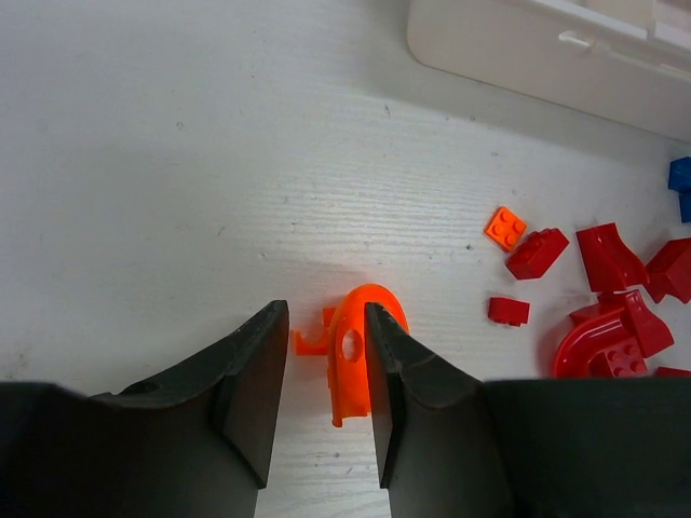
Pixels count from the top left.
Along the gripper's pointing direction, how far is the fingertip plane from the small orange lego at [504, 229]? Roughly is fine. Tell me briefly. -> 56 millimeters or so.
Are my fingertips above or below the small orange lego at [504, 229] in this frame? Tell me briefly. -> The fingertips appear below the small orange lego at [504, 229] in the frame.
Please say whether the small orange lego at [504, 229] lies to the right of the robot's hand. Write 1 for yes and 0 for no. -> 1
